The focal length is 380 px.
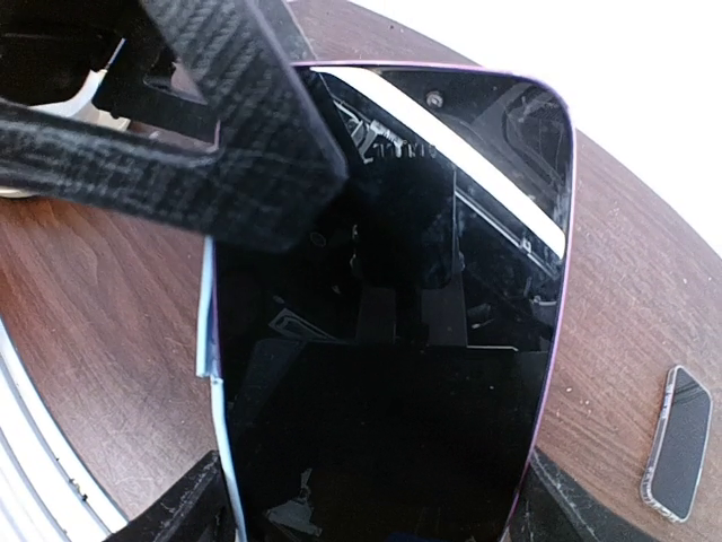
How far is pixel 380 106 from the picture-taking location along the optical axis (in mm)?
68

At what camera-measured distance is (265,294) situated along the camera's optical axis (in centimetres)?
7.9

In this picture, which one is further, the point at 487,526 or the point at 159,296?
the point at 159,296

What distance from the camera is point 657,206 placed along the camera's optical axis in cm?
46.0

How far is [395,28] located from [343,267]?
2.106 feet

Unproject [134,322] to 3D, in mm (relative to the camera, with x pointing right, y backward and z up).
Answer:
(-161, -231, -37)

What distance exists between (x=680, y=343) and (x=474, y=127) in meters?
0.434

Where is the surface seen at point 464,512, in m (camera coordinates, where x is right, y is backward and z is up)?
(0.026, -0.084, -0.064)

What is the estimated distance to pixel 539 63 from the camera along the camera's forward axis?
0.518m

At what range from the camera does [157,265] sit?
0.257m

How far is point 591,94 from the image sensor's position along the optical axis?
1.617 ft

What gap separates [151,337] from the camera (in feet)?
0.751

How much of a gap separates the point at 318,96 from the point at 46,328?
0.277 m

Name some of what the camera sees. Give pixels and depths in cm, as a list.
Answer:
- phone (417, 340): 8.2 cm

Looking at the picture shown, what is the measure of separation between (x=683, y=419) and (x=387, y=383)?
0.371 metres

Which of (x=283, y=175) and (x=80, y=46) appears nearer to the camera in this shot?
(x=283, y=175)

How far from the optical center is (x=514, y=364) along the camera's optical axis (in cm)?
8.2
